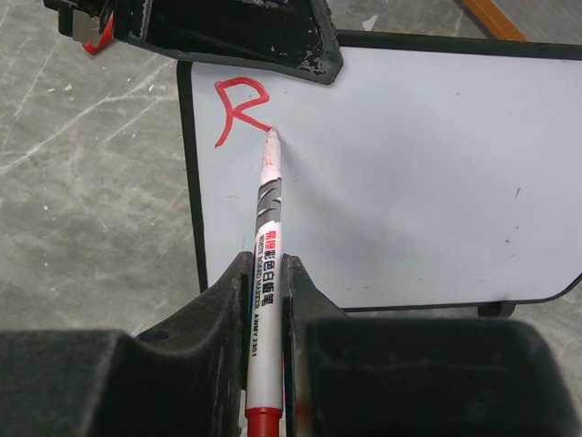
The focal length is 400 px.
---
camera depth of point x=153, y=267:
31.5 centimetres.
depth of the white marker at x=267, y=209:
15.2 centimetres.
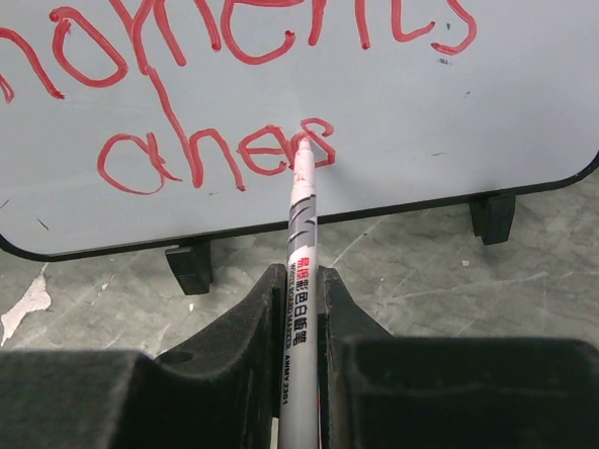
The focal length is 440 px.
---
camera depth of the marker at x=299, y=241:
15.0 centimetres.
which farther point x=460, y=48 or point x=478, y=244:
Point x=478, y=244.
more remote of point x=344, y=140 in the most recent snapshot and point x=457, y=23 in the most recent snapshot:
Point x=344, y=140 in the most recent snapshot.
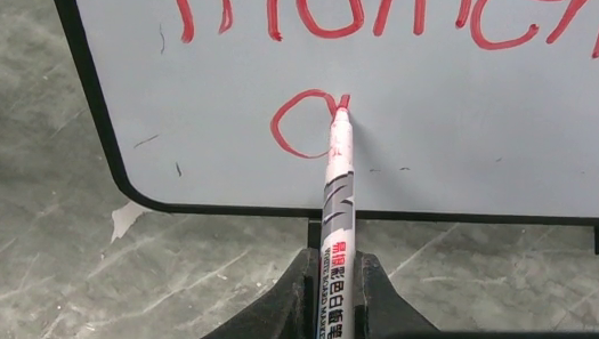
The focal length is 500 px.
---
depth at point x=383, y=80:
17.3 centimetres.
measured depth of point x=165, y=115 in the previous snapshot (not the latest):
17.0 centimetres.
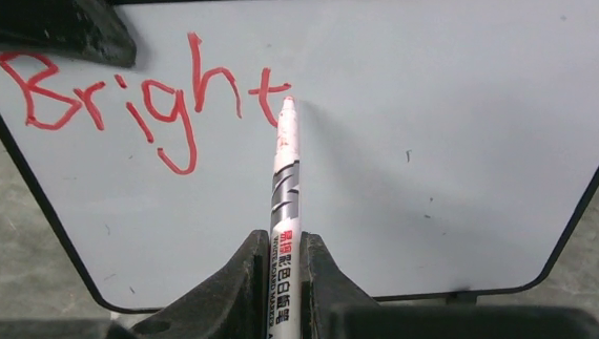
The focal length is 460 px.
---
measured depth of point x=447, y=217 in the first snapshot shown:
24.2 centimetres.
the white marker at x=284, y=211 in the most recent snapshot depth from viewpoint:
15.0 centimetres.
